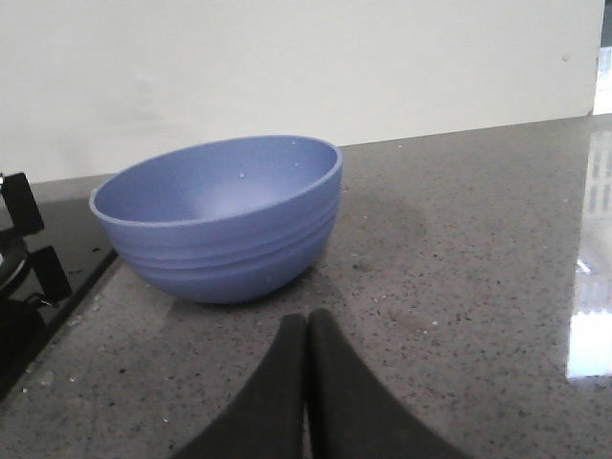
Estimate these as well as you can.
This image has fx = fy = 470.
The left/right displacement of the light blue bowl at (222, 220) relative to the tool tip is 39 mm left.
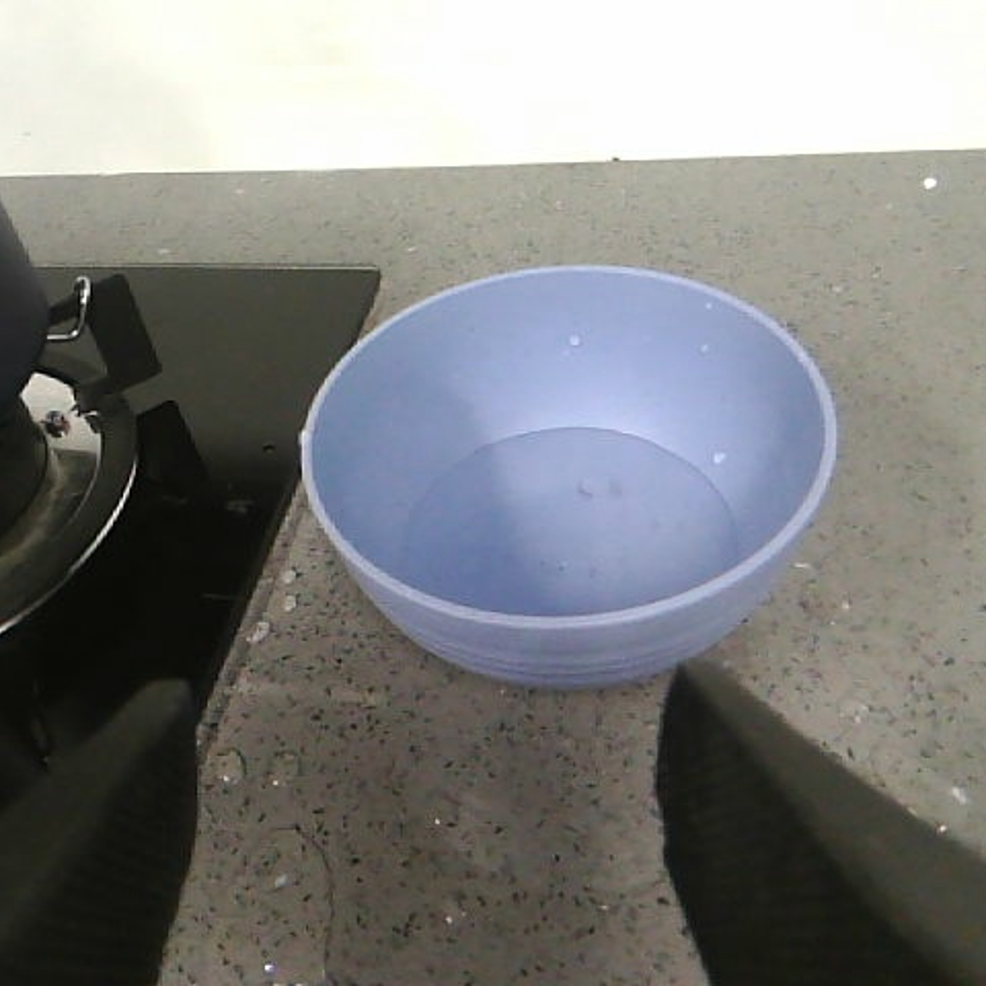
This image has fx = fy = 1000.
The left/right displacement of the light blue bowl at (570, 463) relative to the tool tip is 49 mm right.
